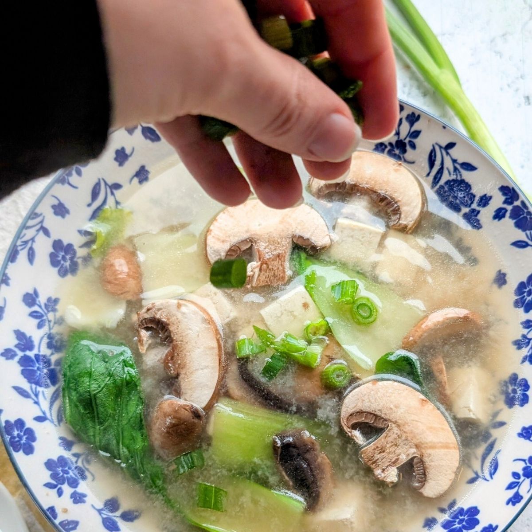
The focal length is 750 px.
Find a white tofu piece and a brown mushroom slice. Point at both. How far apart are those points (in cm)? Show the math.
White tofu piece: pixel (354, 244), depth ≈ 26.6 cm
Brown mushroom slice: pixel (265, 237), depth ≈ 26.3 cm
Gap across the image ≈ 3.2 cm
Depth gap = 26.6 - 26.3 = 0.3 cm
Total distance = √(gap across the image² + depth gap²) = √(3.2² + 0.3²) = 3.2 cm
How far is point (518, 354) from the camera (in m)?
0.262
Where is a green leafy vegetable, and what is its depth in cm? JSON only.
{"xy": [109, 405], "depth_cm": 25.2}
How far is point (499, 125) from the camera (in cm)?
29.8
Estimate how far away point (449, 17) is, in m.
0.309
